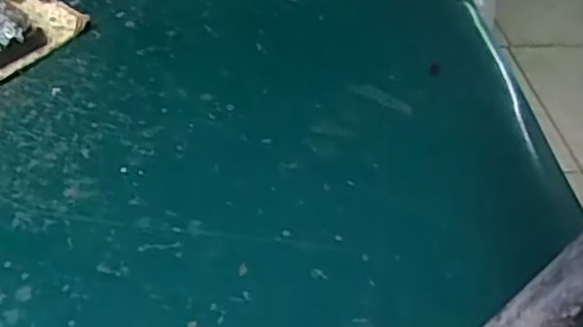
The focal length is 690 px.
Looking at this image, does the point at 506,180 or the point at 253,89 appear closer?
the point at 506,180

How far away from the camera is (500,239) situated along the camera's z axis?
27.2 centimetres

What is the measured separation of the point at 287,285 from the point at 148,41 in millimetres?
157

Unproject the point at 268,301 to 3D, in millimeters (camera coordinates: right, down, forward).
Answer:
(-8, 49, 247)

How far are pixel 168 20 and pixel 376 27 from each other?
0.363 ft

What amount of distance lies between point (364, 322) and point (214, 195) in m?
0.078

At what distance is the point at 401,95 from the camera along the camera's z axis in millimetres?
329

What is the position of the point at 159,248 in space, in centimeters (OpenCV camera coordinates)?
(-4.9, 3.2, 26.0)

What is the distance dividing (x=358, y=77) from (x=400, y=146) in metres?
0.049

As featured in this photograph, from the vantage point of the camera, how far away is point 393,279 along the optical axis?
0.257 metres

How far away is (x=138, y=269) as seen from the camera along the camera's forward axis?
9.98 inches

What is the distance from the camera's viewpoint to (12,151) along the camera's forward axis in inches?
11.35

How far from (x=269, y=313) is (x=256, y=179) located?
0.203ft

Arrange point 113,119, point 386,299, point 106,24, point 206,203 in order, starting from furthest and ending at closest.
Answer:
point 106,24, point 113,119, point 206,203, point 386,299

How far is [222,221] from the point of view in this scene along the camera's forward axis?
0.888 ft

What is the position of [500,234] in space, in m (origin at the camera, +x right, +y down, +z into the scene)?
(0.081, 0.027, 0.274)

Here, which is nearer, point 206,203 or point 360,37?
point 206,203

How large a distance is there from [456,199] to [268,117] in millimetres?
88

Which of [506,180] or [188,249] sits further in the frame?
[506,180]

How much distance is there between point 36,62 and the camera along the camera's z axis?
328 millimetres

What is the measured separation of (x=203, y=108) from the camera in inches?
12.31

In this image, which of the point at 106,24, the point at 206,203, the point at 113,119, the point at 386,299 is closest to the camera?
the point at 386,299

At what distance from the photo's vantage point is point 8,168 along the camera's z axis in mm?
281
